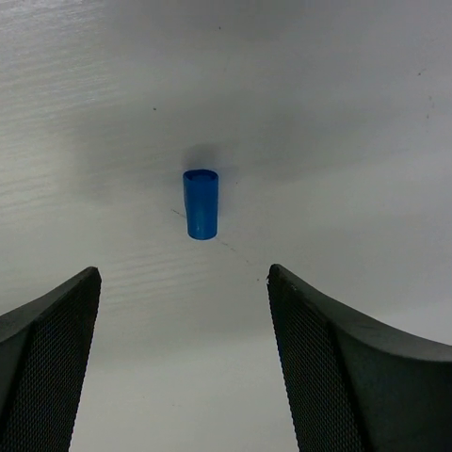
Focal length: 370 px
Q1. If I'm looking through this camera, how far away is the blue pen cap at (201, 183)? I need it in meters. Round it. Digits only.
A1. 0.16

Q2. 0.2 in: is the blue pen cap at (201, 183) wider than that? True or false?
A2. True.

